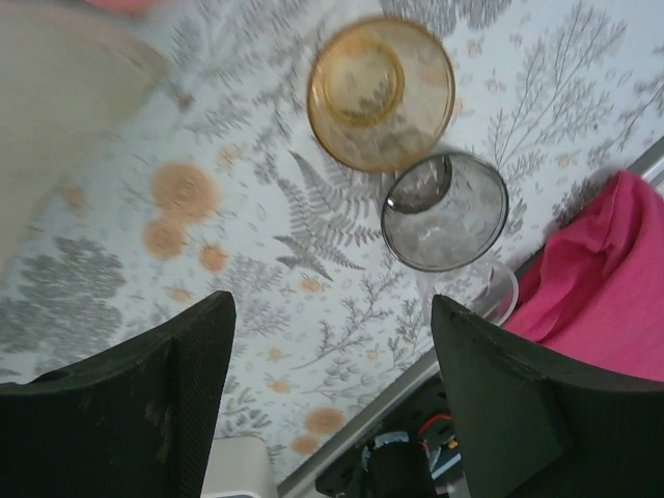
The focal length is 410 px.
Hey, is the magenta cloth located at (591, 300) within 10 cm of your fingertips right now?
no
